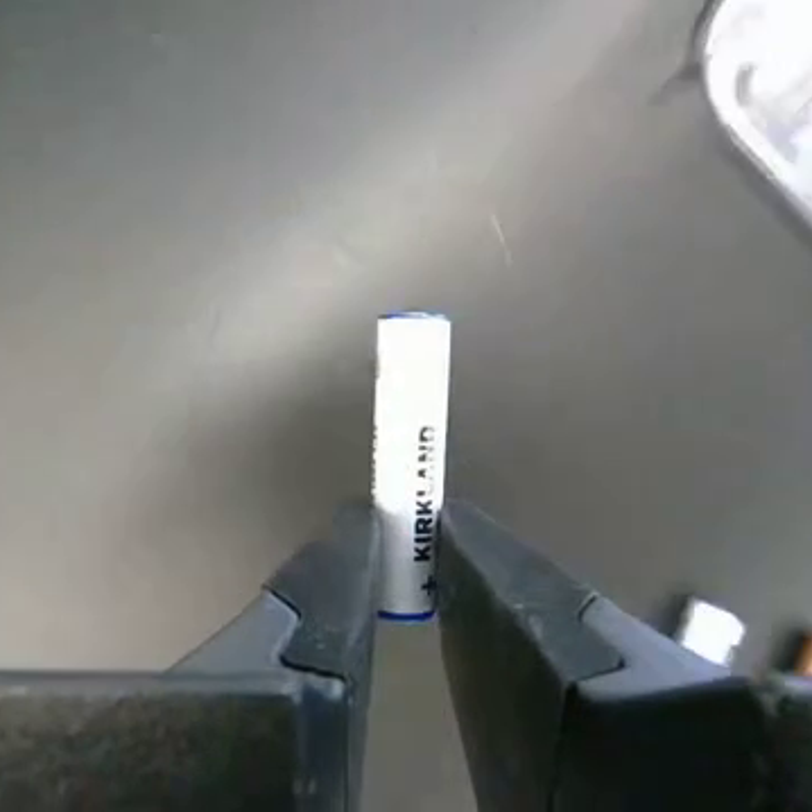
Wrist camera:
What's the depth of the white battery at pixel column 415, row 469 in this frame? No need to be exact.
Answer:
4 inches
